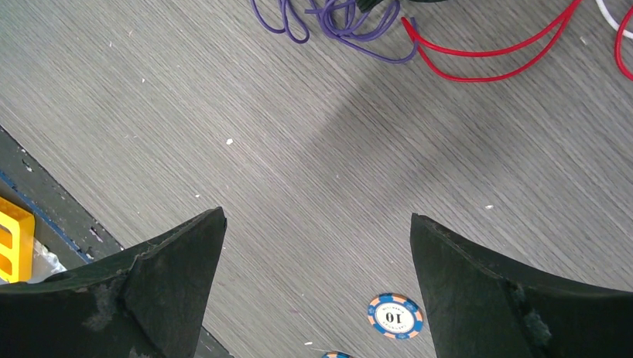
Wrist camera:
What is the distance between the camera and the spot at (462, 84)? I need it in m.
0.172 m
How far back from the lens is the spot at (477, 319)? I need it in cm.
8.5 cm
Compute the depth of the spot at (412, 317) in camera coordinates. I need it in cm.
23.7 cm
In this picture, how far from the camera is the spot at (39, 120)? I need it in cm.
31.1 cm
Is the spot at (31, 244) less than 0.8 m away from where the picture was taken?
yes
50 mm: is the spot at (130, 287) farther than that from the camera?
yes
